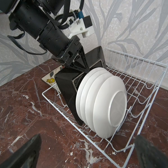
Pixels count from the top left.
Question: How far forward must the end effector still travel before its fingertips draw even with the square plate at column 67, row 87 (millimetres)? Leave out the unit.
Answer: 187

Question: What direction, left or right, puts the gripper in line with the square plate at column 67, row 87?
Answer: left

